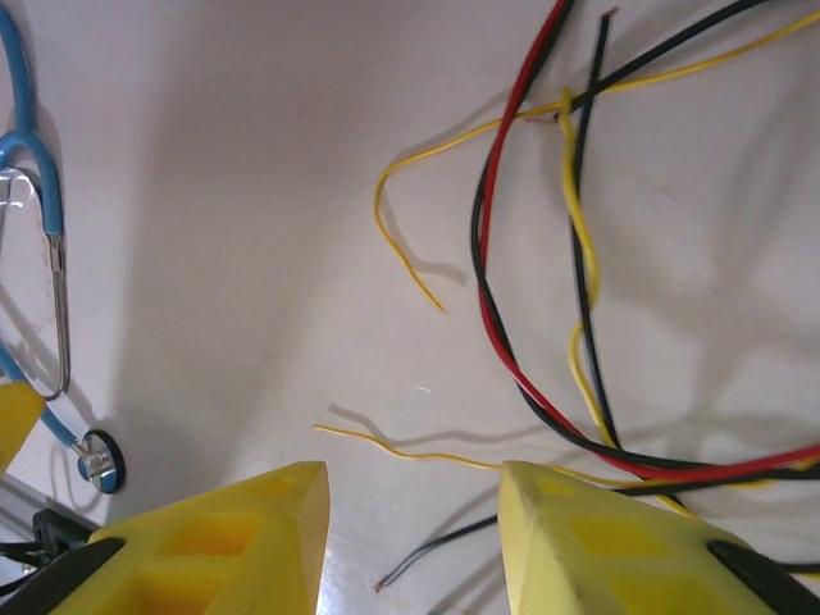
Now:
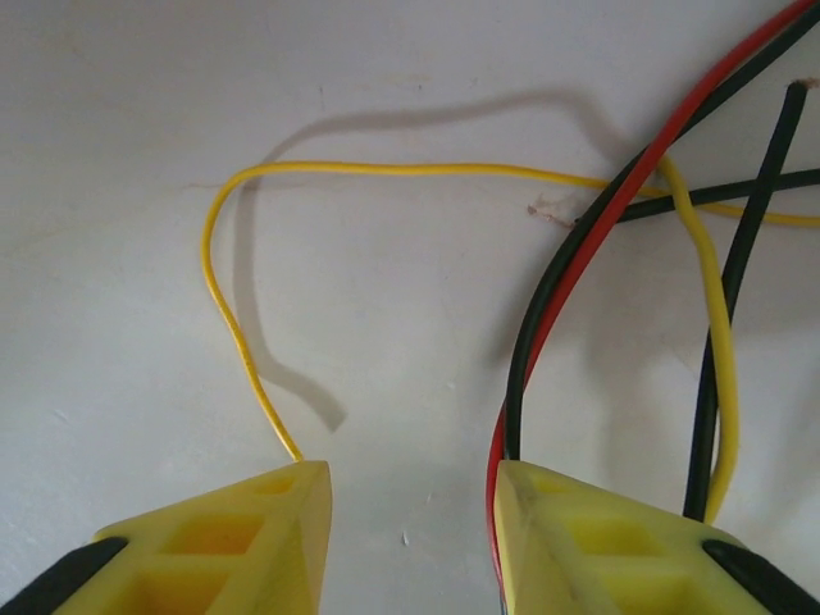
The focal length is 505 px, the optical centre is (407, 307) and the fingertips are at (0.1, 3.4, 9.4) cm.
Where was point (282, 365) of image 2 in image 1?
[424, 262]
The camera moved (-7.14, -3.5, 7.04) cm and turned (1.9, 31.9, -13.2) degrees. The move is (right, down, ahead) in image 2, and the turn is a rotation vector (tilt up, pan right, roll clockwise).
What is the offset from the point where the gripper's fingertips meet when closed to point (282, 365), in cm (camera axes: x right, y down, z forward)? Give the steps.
In image 1: (424, 262)
Lens distortion: small
With the camera's turn undone = (424, 262) rotated by (-1.9, -31.9, 13.2) degrees = (129, 243)
Disparity in x = 129 − 282 = -153 px
Pixels from centre = 129 − 407 = -278 px
Depth = (focal length × move right − pixels from centre × move ahead) / disparity = (505 × (-7.14) − (-278) × 7.04) / (-153) = (-3605.7 − (-1957.12)) / (-153) = -1648.58 / (-153) = 10.8 cm
Right of the camera = (x − centre x) × depth / focal length = (282 − 407) × 10.8 / 505 = -2.7 cm
Down from the camera = (y − centre y) × depth / focal length = (365 − 307) × 10.8 / 505 = 1.2 cm
Offset = (right, down, depth) − fingertips = (-2.7, 1.2, 10.8) − (0.1, 3.4, 9.4) = (-2.8, -2.2, 1.4) cm
Would the fingertips close on that exact spot? no
